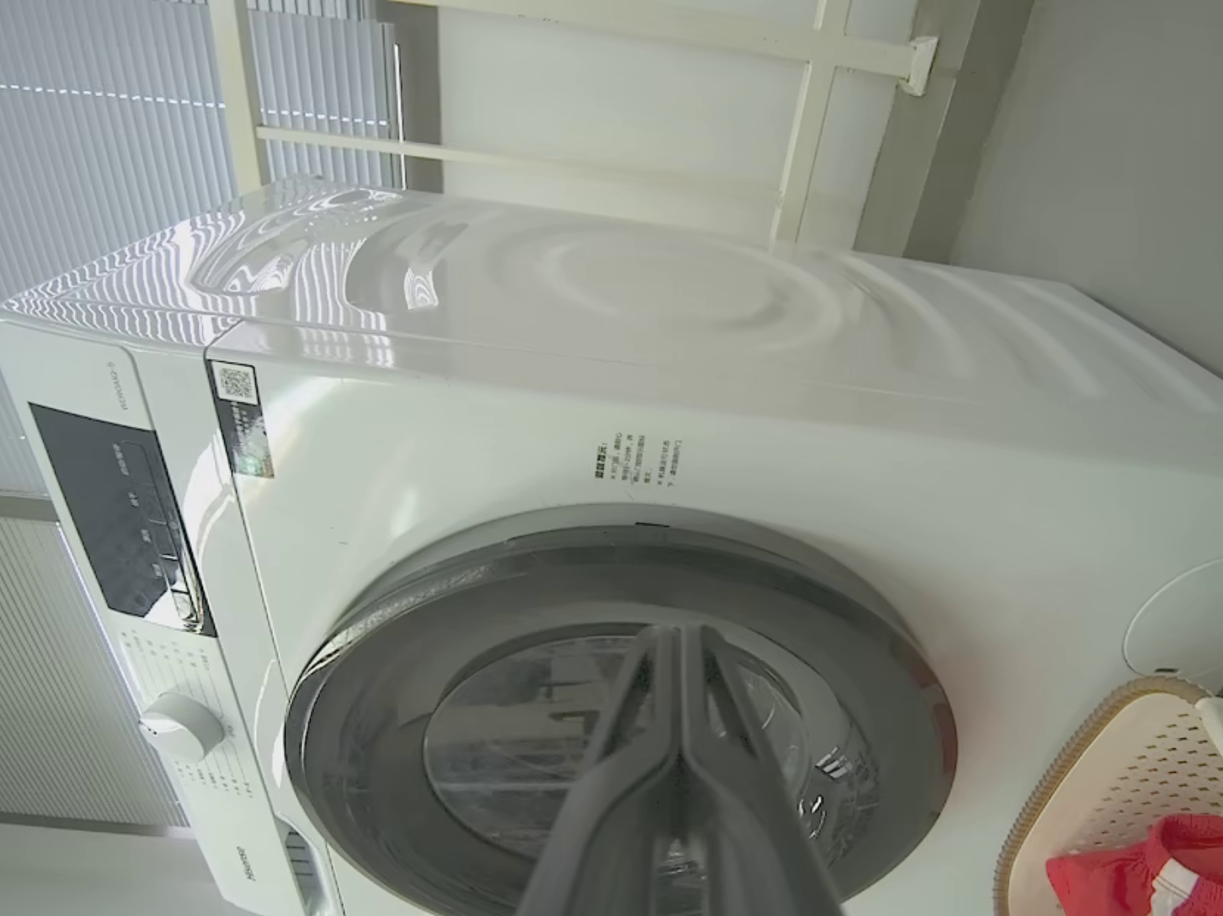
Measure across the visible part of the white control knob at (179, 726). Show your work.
Actual span: about 5.2 cm
Edge pixels: (155, 702), (206, 753)
Apparent span = sqrt((206 - 155)^2 + (753 - 702)^2) = 72 px
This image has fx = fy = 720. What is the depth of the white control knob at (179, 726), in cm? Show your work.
Distance from the camera = focal length * actual span / apparent span = 720 * 5.2 / 72 = 52.0 cm
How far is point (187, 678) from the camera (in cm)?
50.2
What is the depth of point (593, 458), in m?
0.39
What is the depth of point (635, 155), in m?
1.11
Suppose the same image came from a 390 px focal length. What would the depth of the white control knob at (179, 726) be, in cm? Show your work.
Distance from the camera = focal length * actual span / apparent span = 390 * 5.2 / 72 = 28.2 cm
